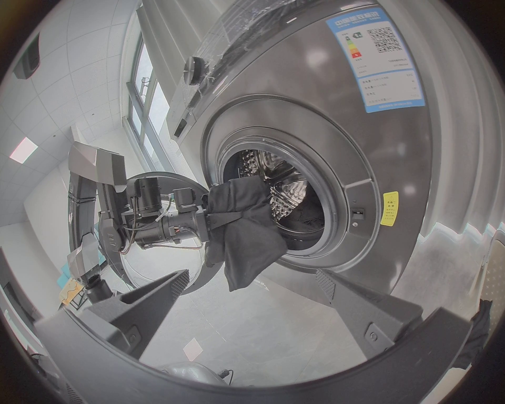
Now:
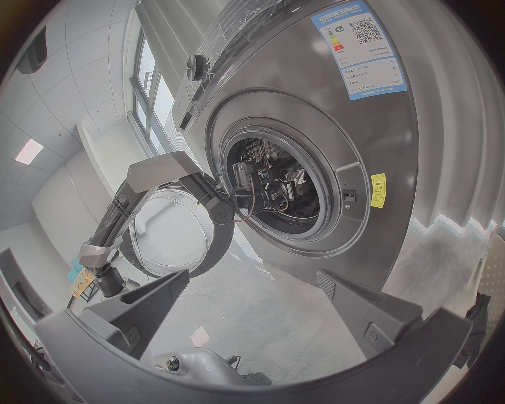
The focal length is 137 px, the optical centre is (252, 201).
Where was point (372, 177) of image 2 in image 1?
[385, 194]
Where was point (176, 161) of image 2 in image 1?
moved
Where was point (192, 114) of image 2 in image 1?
[187, 122]
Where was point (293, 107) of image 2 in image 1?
[302, 117]
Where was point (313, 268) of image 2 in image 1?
[313, 284]
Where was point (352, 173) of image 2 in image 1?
[363, 191]
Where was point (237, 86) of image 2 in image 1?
[239, 92]
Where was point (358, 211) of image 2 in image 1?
[366, 229]
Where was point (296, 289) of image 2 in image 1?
[294, 303]
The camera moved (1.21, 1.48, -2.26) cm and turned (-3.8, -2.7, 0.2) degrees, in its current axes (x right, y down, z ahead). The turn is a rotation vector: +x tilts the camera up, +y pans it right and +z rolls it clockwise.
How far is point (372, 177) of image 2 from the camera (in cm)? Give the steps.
Same point in image 1: (385, 194)
Lens distortion: too large to triangulate
Estimated depth ≈ 14.2 cm
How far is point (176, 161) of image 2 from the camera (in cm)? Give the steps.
Same point in image 1: it moved, so can't triangulate
Estimated depth ≈ 24.2 cm
